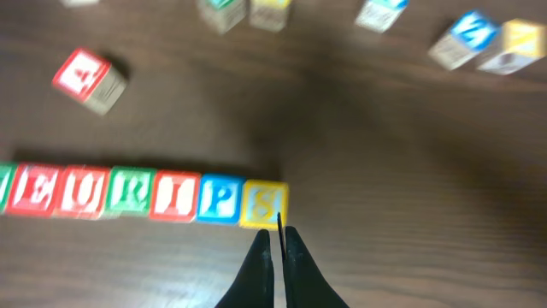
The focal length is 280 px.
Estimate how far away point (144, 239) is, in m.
0.207
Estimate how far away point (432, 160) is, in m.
0.237
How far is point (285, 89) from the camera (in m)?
0.240
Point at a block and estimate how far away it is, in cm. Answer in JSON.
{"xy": [88, 79], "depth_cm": 19.7}
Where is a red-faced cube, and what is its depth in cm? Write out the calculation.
Location: (175, 184)
Edge pixels: (172, 221), (178, 172)
Span in the image = sqrt((178 - 172)**2 + (221 - 172)**2) = 49 px
Physical span ~ 3.3 cm
Distance from the camera = focal length * physical span / span in the image = 280 * 3.3 / 49 = 18.9 cm
